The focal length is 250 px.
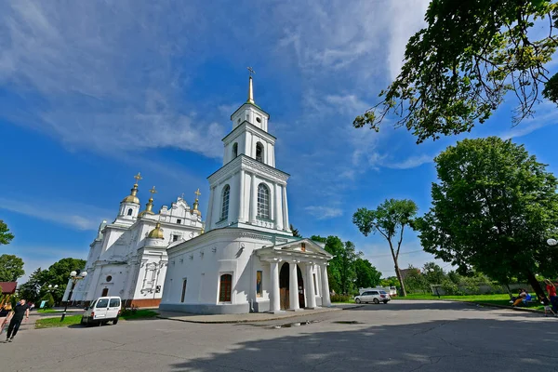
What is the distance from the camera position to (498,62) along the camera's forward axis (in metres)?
6.46

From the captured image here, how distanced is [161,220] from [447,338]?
41168mm

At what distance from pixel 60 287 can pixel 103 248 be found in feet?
59.6

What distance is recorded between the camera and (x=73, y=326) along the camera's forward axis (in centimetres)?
1442

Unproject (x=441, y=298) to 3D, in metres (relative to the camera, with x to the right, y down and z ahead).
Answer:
(20.61, 14.35, 31.70)

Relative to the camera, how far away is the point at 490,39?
5.78 meters

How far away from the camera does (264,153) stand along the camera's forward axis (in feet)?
82.0

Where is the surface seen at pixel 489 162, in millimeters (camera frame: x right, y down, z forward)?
(16918, -1905, 20047)

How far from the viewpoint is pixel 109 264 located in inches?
1505

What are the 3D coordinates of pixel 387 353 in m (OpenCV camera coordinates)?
(2.44, 3.78, 5.61)

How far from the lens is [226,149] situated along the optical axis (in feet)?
84.8

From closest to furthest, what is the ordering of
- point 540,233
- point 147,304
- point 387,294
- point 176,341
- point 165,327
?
point 176,341, point 165,327, point 540,233, point 387,294, point 147,304

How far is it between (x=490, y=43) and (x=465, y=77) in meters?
0.99

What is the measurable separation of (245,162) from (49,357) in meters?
16.9

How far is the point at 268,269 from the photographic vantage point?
18688mm

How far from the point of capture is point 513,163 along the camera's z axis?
65.5ft

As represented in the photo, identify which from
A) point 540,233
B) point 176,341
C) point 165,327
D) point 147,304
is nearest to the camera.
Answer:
point 176,341

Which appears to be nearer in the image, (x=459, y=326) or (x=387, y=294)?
(x=459, y=326)

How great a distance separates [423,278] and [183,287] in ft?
178

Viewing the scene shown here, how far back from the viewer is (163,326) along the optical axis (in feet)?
40.9

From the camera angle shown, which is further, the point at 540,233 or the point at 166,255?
the point at 166,255

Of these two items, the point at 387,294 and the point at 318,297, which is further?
the point at 387,294

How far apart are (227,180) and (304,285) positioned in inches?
444
